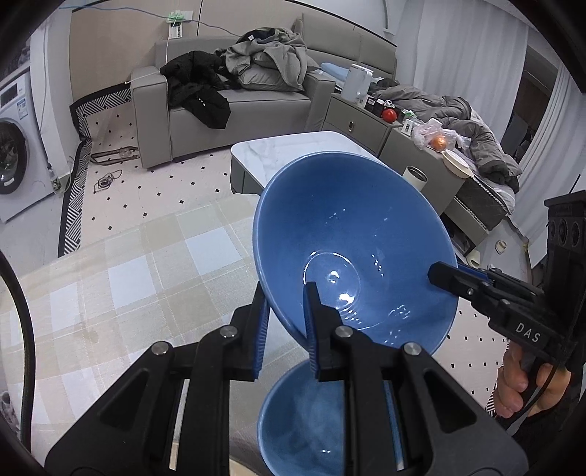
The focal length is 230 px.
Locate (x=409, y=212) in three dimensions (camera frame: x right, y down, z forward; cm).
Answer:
(13.5, -2.2, 21.6)

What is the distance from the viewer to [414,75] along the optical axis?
8.955ft

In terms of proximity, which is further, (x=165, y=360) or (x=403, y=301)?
(x=403, y=301)

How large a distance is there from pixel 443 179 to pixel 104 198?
241.1 centimetres

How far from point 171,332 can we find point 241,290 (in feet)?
0.50

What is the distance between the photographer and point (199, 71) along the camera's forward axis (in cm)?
131.0

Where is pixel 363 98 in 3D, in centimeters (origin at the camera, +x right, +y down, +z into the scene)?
(65.4, -113.7, 155.2)

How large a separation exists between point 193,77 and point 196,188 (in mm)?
936

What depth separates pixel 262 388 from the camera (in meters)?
0.28

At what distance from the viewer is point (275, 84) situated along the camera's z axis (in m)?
1.77

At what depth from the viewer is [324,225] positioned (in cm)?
22.1

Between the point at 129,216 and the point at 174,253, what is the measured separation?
102.5cm

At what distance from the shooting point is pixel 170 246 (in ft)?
1.41

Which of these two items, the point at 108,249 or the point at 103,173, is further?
the point at 103,173

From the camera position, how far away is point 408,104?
6.883 feet

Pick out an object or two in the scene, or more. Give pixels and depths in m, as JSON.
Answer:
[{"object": "large blue bowl", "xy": [352, 234], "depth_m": 0.231}, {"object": "cluttered cabinet", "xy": [421, 128], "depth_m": 1.263}, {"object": "checked tablecloth", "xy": [128, 278], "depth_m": 0.358}]

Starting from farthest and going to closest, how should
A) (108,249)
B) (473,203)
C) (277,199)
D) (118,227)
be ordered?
1. (473,203)
2. (118,227)
3. (108,249)
4. (277,199)

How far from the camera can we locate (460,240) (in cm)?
183.7
